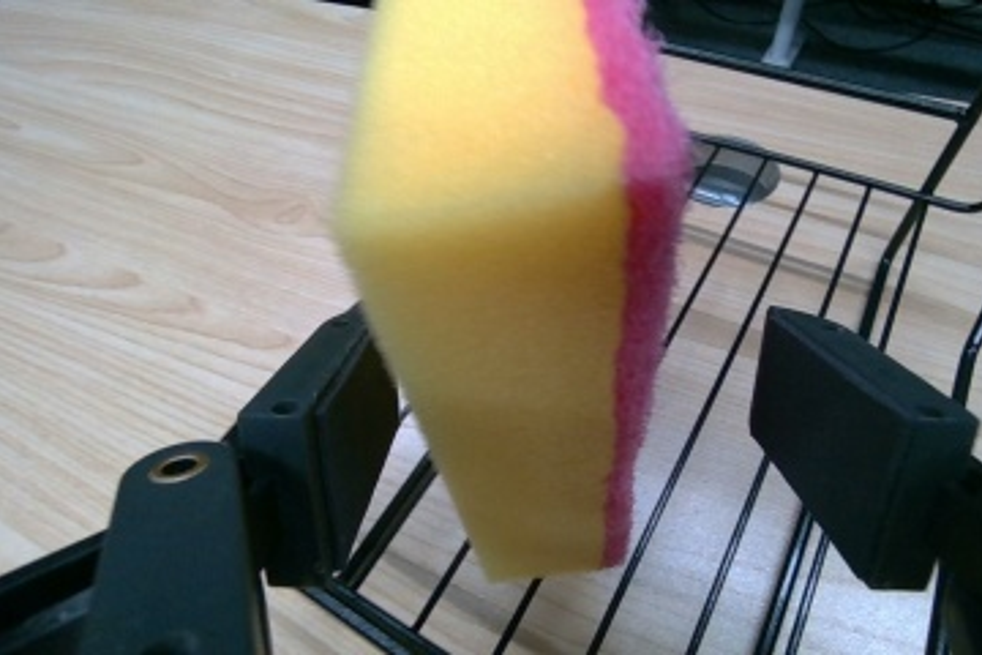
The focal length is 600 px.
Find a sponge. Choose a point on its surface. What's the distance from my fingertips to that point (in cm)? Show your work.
Where the fingertips would meet: pixel (575, 361), depth ≈ 11.2 cm
Sponge: pixel (511, 197), depth ≈ 4.7 cm
Forward = object depth - fingertip depth = 4.7 - 11.2 = -6.5 cm
Right of the fingertips ≈ -1.0 cm
Down from the fingertips ≈ -1.7 cm
Straight-line distance = √(forward² + right² + down²) = √((-6.5)² + (-1.0)² + (-1.7)²) = 6.8 cm
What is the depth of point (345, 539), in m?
0.077
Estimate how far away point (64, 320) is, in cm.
24.2
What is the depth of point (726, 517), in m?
0.171
